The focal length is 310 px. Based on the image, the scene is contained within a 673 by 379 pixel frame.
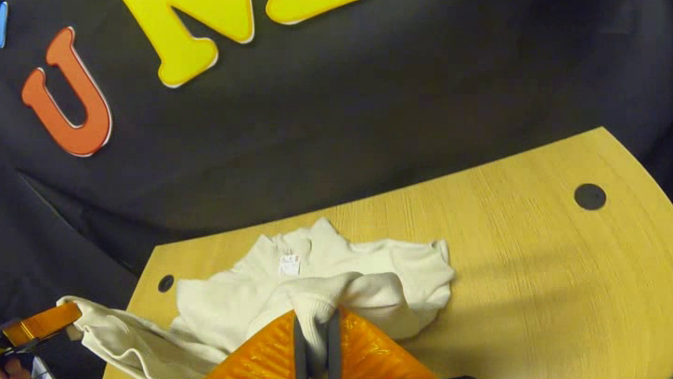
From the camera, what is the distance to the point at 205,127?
0.46m

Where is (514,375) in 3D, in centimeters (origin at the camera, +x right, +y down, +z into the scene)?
(19.8, 22.8, 21.7)

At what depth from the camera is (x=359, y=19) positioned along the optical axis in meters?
0.33

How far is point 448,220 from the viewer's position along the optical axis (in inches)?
17.08

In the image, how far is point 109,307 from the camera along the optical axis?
70.9cm

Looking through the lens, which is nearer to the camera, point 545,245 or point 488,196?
point 545,245

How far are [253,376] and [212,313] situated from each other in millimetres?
418

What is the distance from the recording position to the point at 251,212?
2.000 ft

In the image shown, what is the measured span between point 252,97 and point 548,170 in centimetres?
50.0

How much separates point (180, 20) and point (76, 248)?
860 mm

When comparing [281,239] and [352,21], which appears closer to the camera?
[352,21]

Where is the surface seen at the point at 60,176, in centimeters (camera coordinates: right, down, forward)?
(-77.4, -3.5, 56.9)

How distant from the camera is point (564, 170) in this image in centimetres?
39.4

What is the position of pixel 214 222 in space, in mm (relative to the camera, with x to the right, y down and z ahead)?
(-281, 88, 647)

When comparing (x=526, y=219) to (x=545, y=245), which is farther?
(x=526, y=219)

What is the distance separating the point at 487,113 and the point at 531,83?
0.10 meters

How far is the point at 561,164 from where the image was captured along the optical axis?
40.4cm

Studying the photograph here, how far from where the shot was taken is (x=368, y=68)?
376 millimetres

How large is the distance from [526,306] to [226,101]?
529 mm

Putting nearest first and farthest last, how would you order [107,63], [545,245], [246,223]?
[545,245] → [107,63] → [246,223]

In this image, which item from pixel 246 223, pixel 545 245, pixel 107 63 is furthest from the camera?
pixel 246 223

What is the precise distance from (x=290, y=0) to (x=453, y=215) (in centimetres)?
41.9

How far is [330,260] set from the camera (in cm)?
44.6
